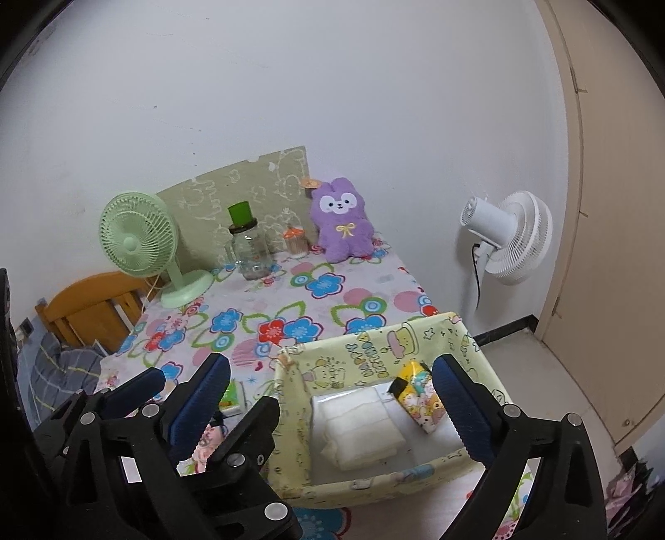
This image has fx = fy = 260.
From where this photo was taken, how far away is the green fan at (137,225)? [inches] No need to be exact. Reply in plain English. From the viewpoint of this photo, the green fan at (137,225) is 17 inches away.
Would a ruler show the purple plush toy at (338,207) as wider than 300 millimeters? Nope.
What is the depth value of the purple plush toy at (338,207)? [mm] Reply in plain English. Along the camera's viewing axis, the purple plush toy at (338,207) is 599 millimeters out.
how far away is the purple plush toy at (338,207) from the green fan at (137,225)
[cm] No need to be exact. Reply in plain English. In the real scene, the green fan at (137,225) and the purple plush toy at (338,207) are separated by 47 centimeters, point to point.
